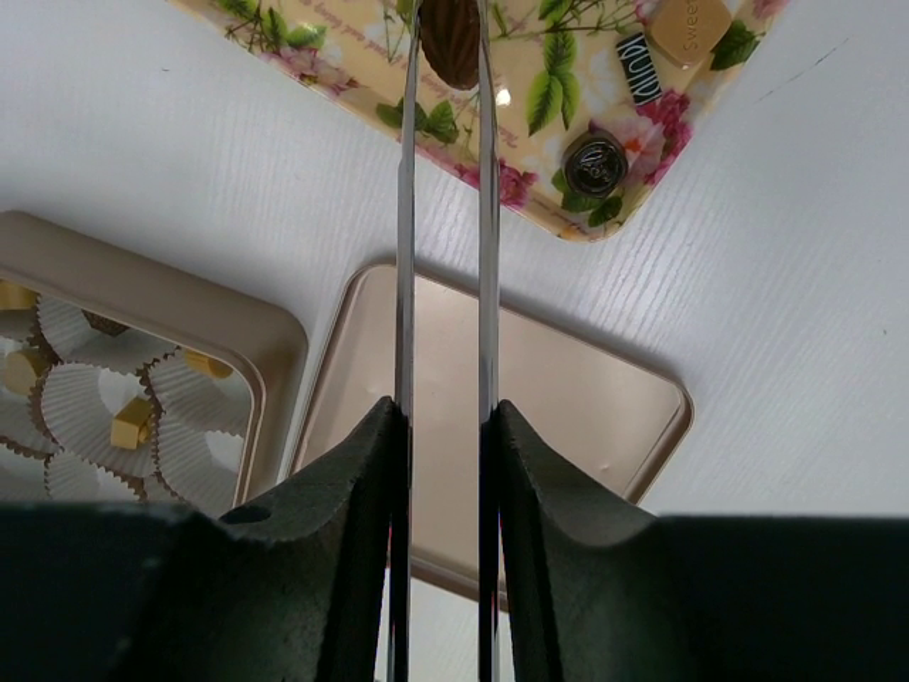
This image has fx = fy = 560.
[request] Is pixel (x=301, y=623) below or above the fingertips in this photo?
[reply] Pixel (x=301, y=623) appears below the fingertips in the photo.
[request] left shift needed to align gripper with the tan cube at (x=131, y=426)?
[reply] Yes.
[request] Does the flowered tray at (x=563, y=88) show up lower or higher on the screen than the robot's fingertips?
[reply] The flowered tray at (x=563, y=88) is higher in the camera image.
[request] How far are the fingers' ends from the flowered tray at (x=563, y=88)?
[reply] The flowered tray is located 15.5 cm from the end effector's fingertips.
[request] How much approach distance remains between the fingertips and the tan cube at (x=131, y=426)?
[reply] Along where the gripper points, the separation between its tips and the tan cube at (x=131, y=426) is 7.7 cm.
